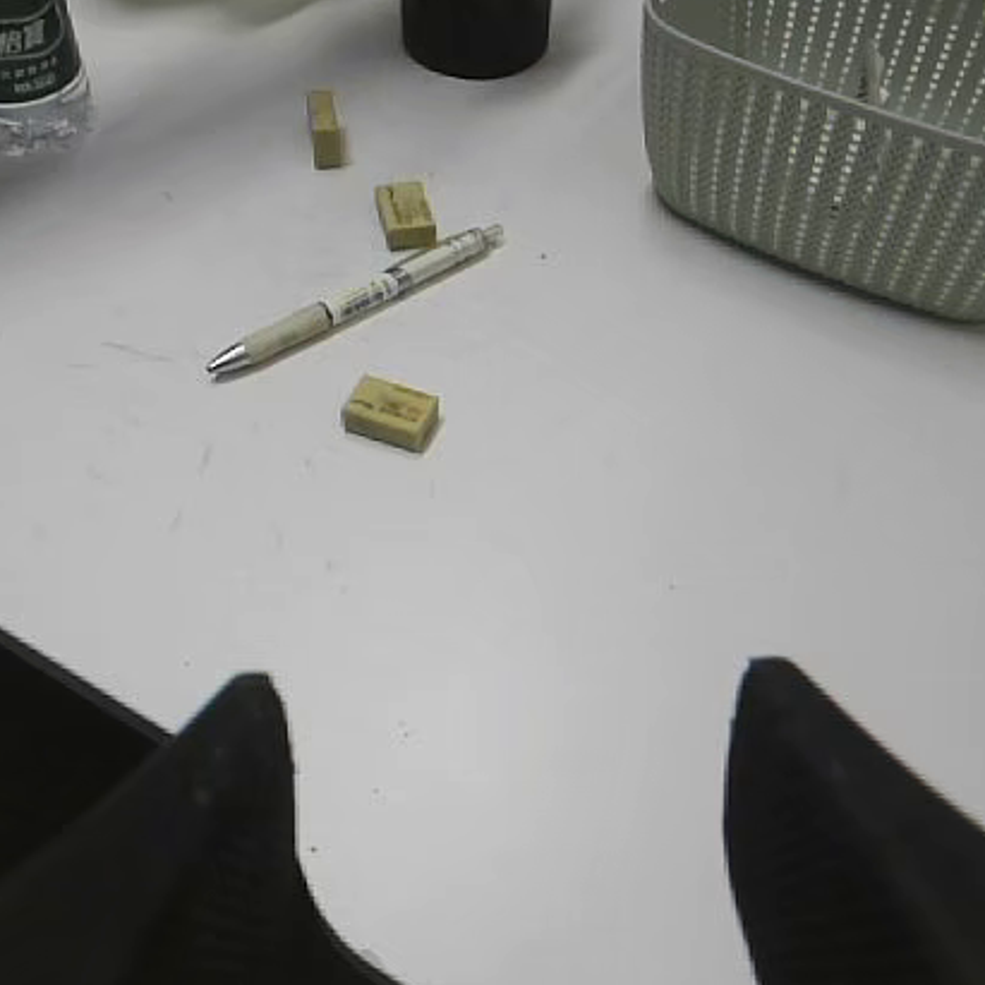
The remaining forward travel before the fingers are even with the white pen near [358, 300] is 38 cm.
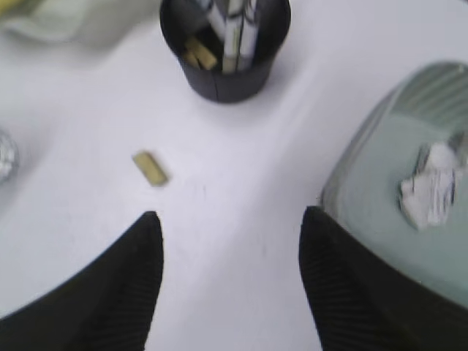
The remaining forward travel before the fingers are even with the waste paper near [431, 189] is 16 cm.
